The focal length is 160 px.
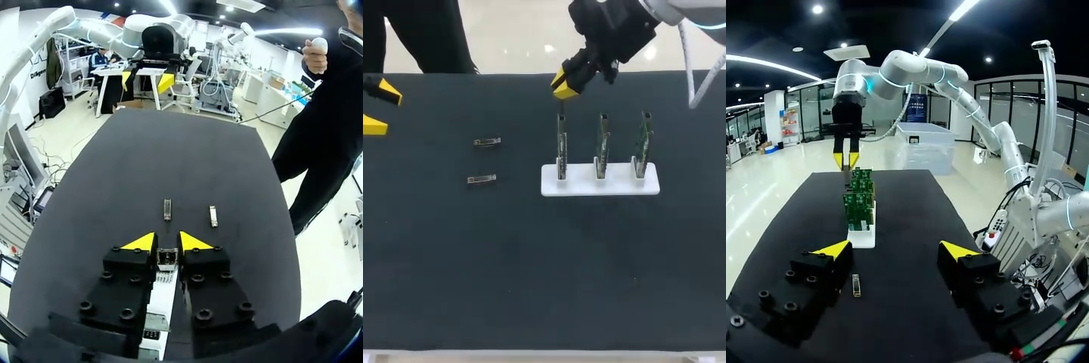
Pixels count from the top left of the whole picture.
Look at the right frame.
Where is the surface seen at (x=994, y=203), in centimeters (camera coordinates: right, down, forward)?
(129.0, 32.2, 208.1)

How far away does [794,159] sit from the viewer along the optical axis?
347.3 centimetres

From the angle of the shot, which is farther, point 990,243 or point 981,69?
point 981,69

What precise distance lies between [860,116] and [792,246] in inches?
16.02

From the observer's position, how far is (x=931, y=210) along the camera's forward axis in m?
0.57

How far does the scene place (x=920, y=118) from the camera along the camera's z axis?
5023mm

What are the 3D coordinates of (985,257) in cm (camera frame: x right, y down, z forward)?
(4.8, 4.6, 8.2)

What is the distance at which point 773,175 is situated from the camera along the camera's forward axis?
255.0 centimetres

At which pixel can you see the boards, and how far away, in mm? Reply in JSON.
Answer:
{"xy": [860, 203], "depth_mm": 367}

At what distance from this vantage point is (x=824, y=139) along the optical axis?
17.188ft

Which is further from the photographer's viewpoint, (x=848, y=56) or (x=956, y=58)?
(x=956, y=58)

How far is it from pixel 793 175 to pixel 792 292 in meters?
3.43

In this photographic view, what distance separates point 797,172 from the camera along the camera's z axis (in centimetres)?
275.9

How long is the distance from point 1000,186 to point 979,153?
7.802 ft

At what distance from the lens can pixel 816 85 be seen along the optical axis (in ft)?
14.69

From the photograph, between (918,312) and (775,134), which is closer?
(918,312)

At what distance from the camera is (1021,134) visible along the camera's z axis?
3406 millimetres

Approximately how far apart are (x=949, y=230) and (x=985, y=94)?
5795 mm
